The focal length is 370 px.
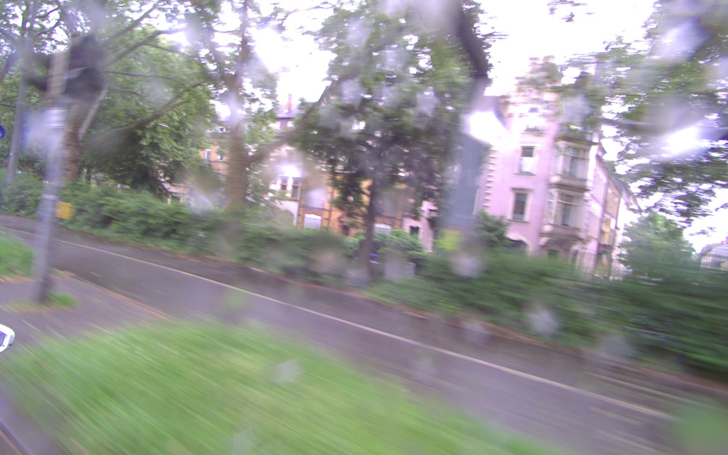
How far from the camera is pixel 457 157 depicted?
7.02 meters

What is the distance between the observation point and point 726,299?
458 centimetres

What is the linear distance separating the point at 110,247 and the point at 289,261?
5630 mm

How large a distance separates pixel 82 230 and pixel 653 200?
30722 millimetres

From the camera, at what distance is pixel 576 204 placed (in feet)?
92.9

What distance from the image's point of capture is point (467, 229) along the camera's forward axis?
6834 mm

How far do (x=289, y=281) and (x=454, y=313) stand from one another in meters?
3.76

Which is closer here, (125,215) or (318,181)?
(125,215)

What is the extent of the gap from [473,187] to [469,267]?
1.46m

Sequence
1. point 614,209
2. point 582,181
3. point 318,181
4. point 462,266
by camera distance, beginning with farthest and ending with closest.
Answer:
point 614,209
point 318,181
point 582,181
point 462,266

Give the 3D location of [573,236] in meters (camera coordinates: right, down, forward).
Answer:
(15.67, -0.14, 28.27)

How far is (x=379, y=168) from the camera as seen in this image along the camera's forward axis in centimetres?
2141

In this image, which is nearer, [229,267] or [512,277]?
[512,277]

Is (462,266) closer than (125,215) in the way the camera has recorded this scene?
Yes

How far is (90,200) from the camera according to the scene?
13.3 meters

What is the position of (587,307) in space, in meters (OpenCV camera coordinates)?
(3.12, 0.95, 5.25)

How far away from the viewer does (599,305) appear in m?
6.27

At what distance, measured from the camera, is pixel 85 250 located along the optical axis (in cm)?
904

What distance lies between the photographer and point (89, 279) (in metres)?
6.15

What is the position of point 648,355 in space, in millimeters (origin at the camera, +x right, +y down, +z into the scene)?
(3741, 1505, 4950)

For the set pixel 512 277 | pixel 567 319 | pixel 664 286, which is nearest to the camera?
pixel 664 286

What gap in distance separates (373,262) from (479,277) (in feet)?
61.8

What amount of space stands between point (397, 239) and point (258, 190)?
36.0 feet
